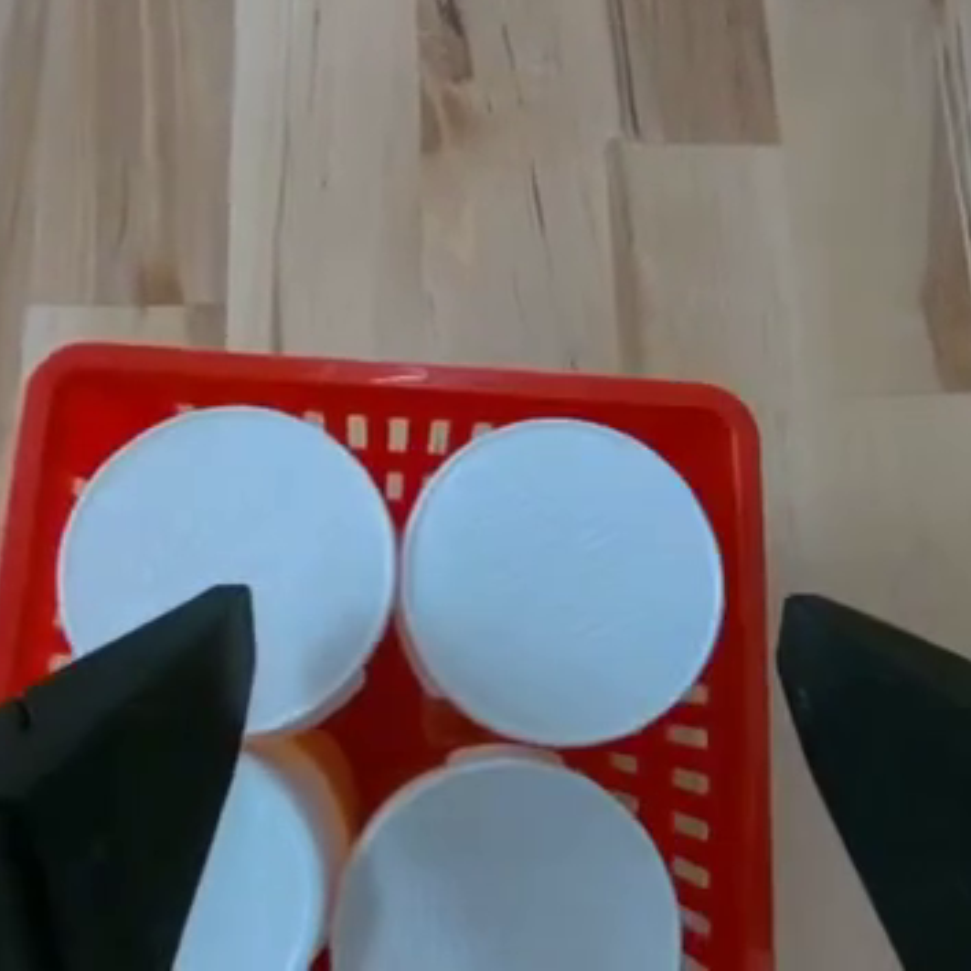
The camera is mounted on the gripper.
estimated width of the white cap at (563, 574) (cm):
4.1
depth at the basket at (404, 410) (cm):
13.0
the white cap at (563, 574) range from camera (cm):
11.3
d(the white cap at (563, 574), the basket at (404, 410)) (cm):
3.5
